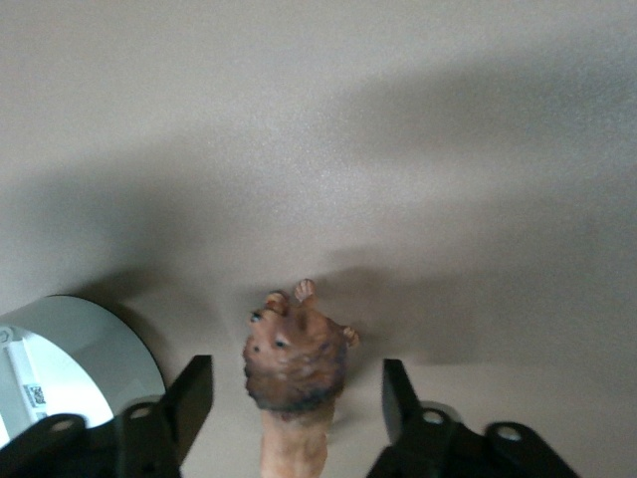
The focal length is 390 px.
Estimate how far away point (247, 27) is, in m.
0.160
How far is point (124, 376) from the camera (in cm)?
19.6
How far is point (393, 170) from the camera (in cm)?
16.0
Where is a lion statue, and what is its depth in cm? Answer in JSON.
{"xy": [293, 359], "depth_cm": 11.1}
